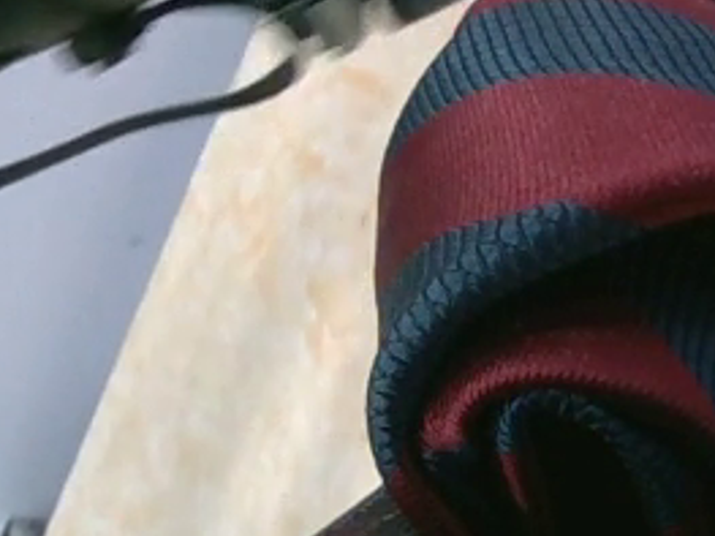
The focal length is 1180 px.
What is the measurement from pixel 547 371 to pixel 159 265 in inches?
28.71

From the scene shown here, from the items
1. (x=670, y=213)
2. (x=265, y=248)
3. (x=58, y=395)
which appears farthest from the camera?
(x=58, y=395)

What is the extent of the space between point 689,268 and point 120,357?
2.420ft

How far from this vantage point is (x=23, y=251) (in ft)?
2.70

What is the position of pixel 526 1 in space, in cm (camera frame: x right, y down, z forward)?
(1.7, -2.7, 11.8)

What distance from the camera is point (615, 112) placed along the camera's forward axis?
98 millimetres

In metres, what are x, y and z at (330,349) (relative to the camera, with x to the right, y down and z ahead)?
(-0.010, 0.040, 0.606)

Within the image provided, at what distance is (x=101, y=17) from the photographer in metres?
0.24

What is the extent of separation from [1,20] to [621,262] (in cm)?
16.3

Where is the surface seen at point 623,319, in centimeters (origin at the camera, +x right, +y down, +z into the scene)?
(2.1, 0.4, 9.2)

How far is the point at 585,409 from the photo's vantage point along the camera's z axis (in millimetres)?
88

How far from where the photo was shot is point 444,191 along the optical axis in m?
0.10

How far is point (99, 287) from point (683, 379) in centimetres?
78.5

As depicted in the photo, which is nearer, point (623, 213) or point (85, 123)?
point (623, 213)

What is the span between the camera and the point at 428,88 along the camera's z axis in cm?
11.8

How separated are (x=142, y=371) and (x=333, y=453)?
0.767 feet

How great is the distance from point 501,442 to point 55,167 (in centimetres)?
74.8

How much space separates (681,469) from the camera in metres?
0.09

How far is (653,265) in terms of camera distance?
0.10 m

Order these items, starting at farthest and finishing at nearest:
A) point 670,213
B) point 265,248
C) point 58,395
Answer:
point 58,395 > point 265,248 > point 670,213

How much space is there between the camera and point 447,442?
0.299 feet
